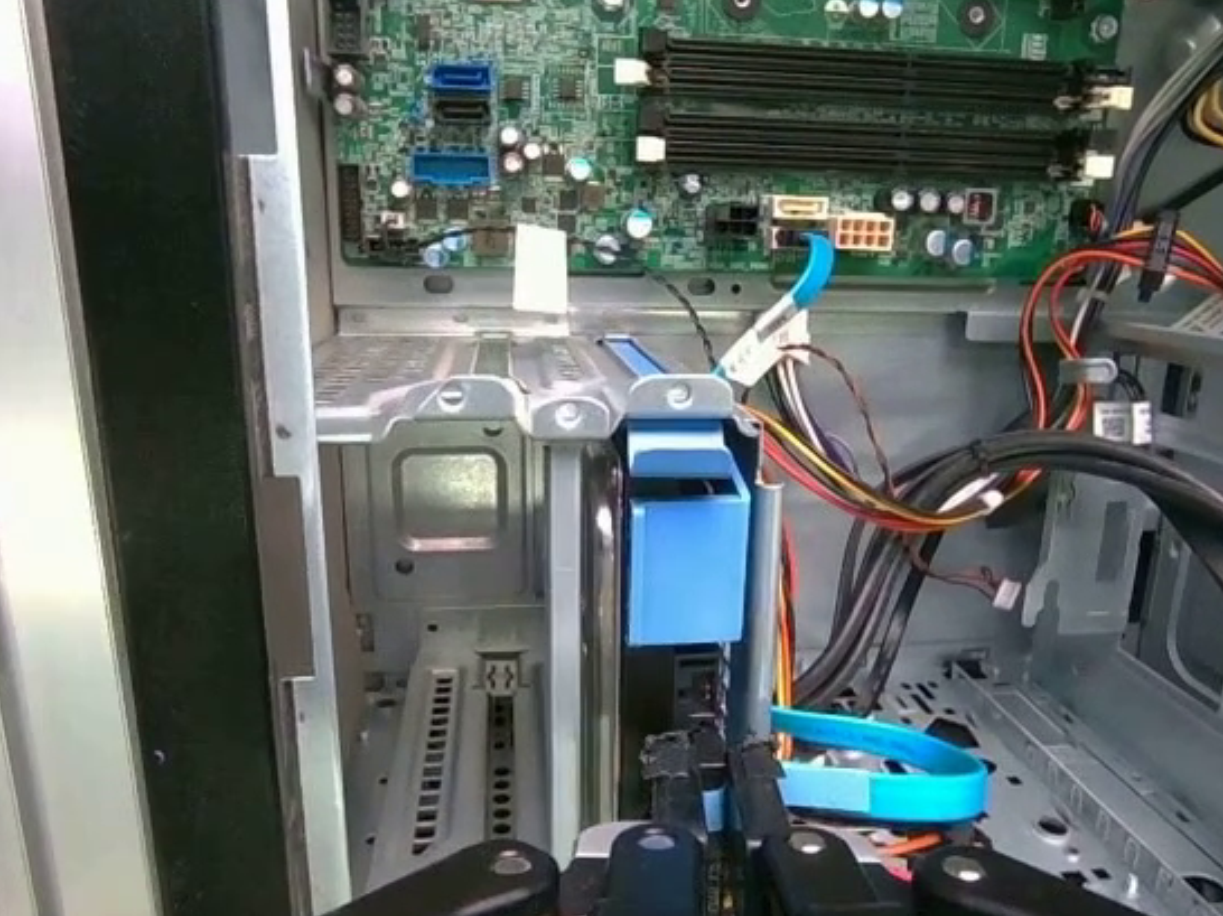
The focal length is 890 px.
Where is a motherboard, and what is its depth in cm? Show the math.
Location: (686, 88)
Edges: (325, 95), (1127, 95)
Apparent size = 1127 - 325 = 802 px
True size: about 24.6 cm
Depth = focal length * true size / apparent size = 890 * 24.6 / 802 = 27.3 cm
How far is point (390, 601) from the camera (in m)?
0.31
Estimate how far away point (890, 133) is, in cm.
28.3
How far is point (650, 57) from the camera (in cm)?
25.7
